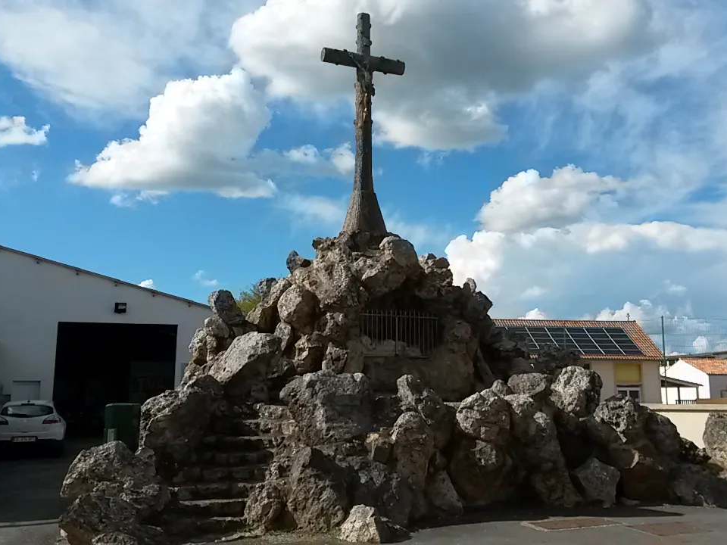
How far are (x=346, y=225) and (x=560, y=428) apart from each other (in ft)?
20.8

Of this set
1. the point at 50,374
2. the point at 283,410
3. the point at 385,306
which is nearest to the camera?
the point at 283,410

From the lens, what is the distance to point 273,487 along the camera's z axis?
9.80m

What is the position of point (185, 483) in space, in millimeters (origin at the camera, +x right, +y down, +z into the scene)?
(-2560, 3034, 10645)

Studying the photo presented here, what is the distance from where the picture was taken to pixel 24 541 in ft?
30.9

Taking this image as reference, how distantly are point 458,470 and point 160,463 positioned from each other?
4443 millimetres

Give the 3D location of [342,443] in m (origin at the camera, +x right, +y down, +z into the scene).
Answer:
(-0.30, 2.50, 10.75)

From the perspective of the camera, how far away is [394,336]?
14.6m

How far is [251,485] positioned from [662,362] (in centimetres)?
3275

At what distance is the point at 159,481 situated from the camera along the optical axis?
987 centimetres

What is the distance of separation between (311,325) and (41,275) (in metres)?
14.1

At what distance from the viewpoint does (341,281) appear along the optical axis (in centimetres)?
1383

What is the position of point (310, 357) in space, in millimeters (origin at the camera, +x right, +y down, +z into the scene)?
(-978, 1569, 13524)

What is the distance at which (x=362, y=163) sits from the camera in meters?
16.1

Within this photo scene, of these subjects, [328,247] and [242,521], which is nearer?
[242,521]

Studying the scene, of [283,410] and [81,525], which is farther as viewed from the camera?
[283,410]

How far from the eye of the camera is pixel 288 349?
13.9m

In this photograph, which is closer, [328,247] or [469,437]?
[469,437]

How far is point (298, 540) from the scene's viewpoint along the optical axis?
9012mm

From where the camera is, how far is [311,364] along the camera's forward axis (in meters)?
13.6

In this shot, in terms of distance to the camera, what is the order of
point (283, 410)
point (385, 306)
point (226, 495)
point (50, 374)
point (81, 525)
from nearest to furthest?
point (81, 525)
point (226, 495)
point (283, 410)
point (385, 306)
point (50, 374)

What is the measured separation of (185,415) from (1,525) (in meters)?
2.84

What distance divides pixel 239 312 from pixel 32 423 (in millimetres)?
7594
